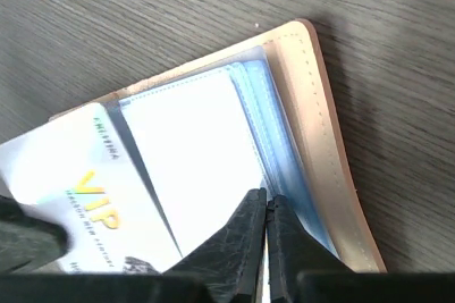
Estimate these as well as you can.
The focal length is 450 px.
Does a rightward nudge carry the pale VIP credit card at <69, 170> toward the centre or away from the centre of the image?
toward the centre
Viewing the camera frame through a mirror by mistake, on which side of the gripper would the pale VIP credit card at <69, 170> seem to be, left or right?
right
